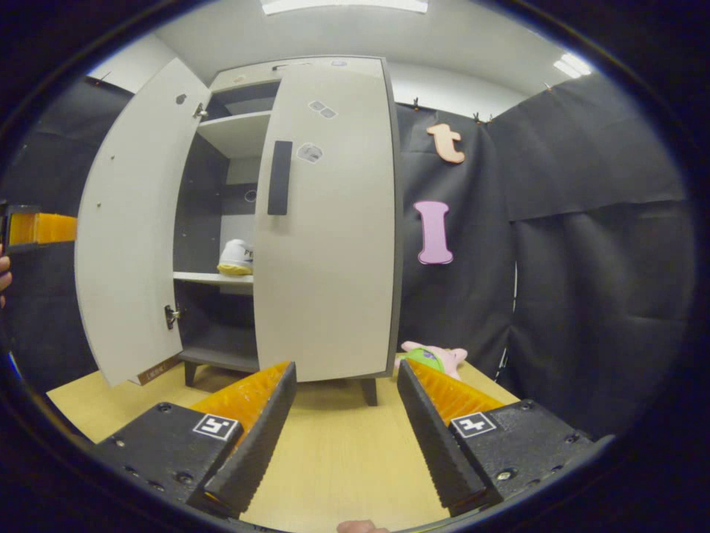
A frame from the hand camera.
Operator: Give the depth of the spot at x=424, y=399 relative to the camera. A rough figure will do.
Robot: Approximately 10 centimetres.
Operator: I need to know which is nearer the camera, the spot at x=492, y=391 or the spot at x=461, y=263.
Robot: The spot at x=492, y=391.
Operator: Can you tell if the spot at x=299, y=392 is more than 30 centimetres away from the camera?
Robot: Yes.
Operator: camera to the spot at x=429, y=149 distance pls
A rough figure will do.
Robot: Approximately 97 centimetres.
